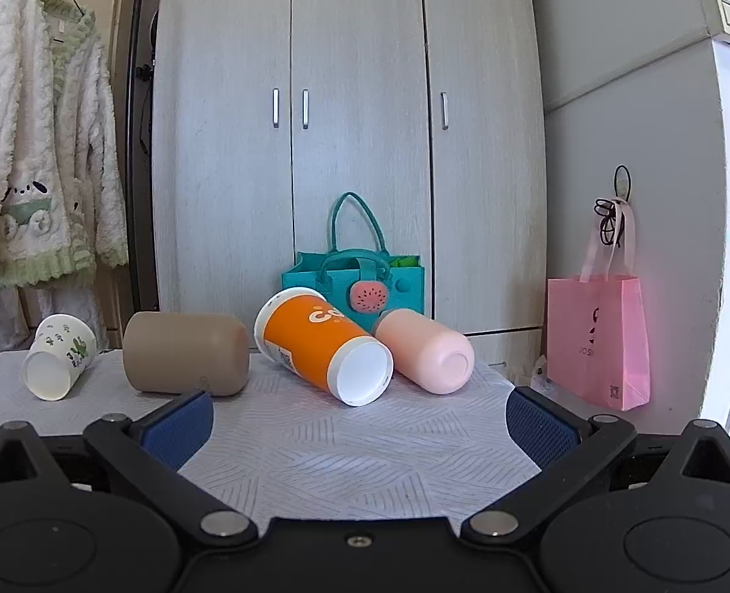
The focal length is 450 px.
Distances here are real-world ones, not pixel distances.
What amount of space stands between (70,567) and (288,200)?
1074 mm

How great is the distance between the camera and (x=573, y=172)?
3.570ft

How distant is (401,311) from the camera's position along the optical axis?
46.3 cm

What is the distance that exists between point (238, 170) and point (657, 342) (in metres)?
0.998

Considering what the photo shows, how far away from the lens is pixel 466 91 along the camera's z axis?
1098 millimetres

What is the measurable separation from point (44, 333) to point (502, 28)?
4.185ft

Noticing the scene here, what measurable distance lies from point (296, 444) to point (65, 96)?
0.915 meters

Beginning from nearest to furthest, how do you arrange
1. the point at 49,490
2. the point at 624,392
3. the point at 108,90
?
the point at 49,490 < the point at 624,392 < the point at 108,90

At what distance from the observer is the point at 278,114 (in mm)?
1029

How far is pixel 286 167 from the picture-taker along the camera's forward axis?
41.60 inches

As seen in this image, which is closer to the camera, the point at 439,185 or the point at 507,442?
the point at 507,442

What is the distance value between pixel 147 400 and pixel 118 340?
94.4 centimetres

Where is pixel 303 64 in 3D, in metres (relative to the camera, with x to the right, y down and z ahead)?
(-0.149, -0.572, 1.016)

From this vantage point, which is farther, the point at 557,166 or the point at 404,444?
the point at 557,166

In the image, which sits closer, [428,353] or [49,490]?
[49,490]

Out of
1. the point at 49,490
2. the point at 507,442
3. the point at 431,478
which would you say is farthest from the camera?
the point at 507,442

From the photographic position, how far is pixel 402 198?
1118 millimetres

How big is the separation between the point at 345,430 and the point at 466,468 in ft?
0.329

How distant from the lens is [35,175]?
674 mm

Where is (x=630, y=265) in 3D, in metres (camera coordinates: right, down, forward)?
(0.552, -0.062, 0.832)

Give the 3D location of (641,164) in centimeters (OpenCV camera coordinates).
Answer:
(57.2, -26.8, 78.8)

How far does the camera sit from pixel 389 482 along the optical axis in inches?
10.52

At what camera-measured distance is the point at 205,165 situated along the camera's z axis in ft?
3.348
